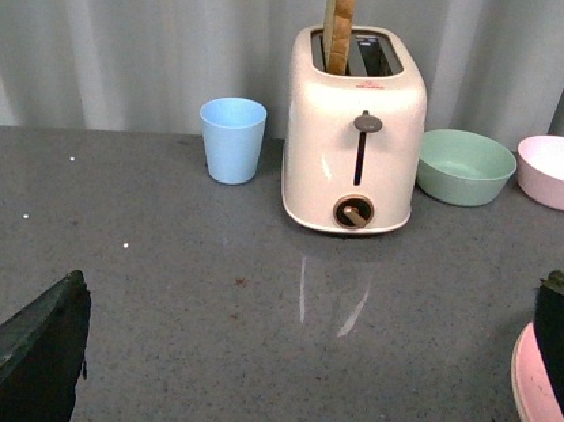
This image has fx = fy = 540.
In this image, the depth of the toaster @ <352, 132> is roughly 493 mm.
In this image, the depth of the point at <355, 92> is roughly 486 mm.
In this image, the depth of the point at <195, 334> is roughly 460 mm.
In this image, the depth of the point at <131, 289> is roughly 500 mm.
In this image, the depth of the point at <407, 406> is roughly 415 mm.
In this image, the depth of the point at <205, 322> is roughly 472 mm.
